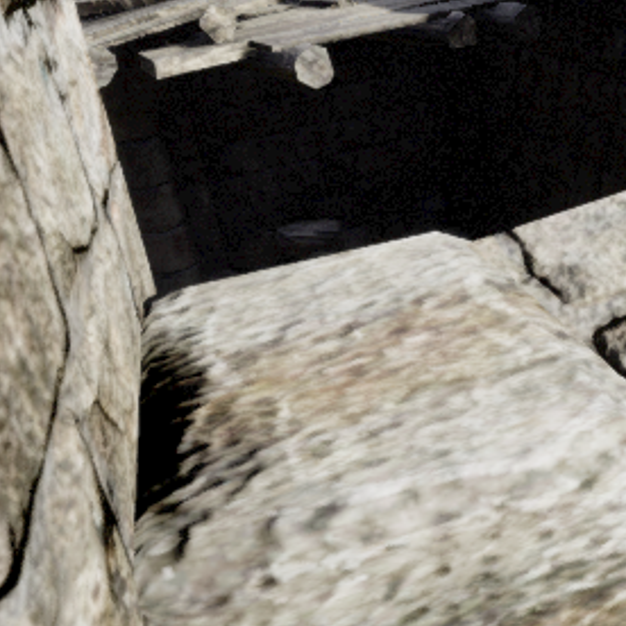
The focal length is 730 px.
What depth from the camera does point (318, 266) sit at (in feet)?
4.96

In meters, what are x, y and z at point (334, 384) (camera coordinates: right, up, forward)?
(0.04, -0.11, 1.15)

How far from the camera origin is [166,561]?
3.02ft

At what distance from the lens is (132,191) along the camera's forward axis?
9.80m

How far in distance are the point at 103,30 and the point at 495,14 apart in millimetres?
2982

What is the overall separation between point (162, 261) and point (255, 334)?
9.07m

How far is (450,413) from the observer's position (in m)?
1.03

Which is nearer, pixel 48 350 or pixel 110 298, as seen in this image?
pixel 48 350

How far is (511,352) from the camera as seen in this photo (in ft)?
3.69

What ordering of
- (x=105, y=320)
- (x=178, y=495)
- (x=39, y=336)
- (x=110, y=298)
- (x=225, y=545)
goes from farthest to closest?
(x=110, y=298), (x=105, y=320), (x=178, y=495), (x=225, y=545), (x=39, y=336)

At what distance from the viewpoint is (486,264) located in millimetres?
1441

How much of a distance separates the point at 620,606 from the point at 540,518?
9.8 inches

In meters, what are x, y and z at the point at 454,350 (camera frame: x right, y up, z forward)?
(0.23, -0.06, 1.16)

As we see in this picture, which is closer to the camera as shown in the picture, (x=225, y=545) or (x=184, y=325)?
(x=225, y=545)

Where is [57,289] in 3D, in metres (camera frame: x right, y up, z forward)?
(-0.28, 0.03, 0.86)

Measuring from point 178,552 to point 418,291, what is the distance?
0.64m

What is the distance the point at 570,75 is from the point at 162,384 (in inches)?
275

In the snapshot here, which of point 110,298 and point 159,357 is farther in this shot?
point 159,357

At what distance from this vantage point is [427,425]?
3.34 ft

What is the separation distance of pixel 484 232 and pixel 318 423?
964cm

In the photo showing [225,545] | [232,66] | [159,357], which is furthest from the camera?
[232,66]

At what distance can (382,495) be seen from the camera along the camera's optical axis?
930mm

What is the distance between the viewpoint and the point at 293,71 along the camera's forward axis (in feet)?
16.2
